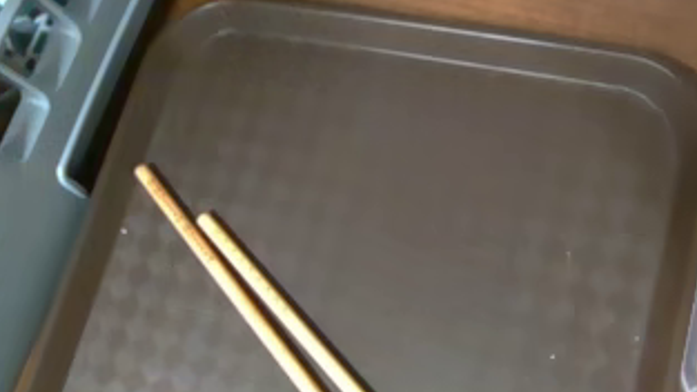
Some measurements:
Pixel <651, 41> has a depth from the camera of 34.9 centimeters.
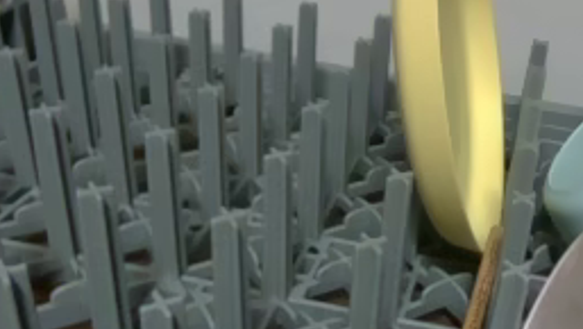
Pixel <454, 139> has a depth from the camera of 38.8 centimeters.
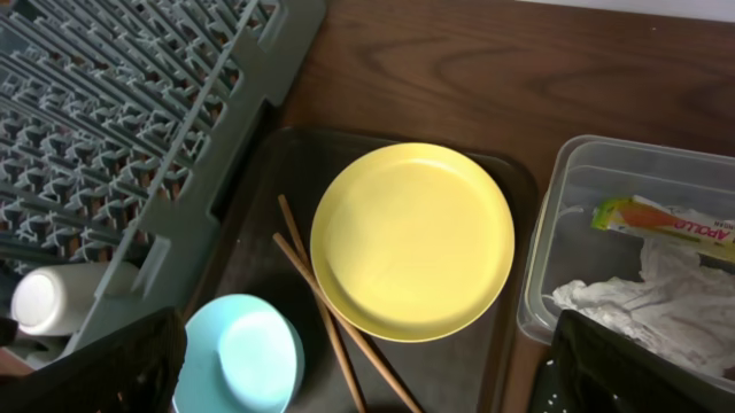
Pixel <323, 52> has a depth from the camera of 46.6 centimeters.
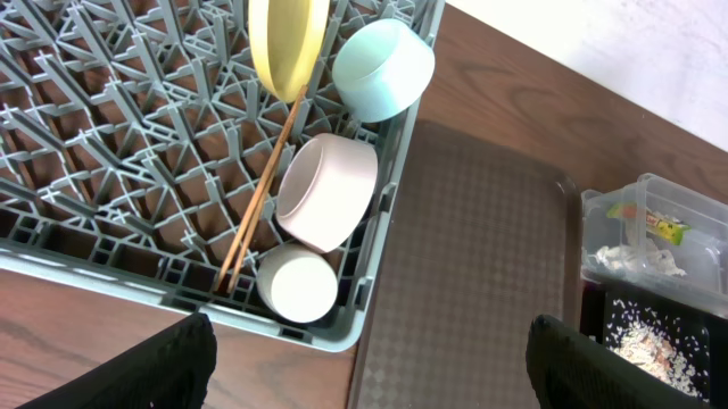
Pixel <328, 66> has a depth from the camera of 46.9 centimeters.
